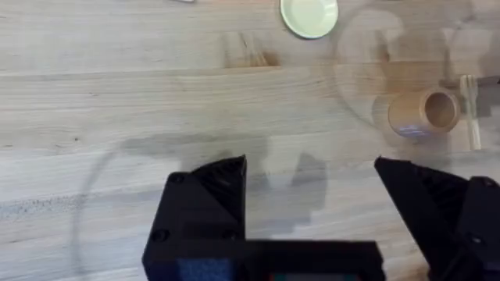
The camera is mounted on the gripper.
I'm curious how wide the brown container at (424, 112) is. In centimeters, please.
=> It measures about 5.5 centimeters.
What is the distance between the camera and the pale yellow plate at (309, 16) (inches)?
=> I'd estimate 15.0 inches.
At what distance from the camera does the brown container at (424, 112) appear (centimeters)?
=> 34.3 centimeters.
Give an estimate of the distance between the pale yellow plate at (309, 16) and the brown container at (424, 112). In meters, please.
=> Somewhere around 0.190 meters.
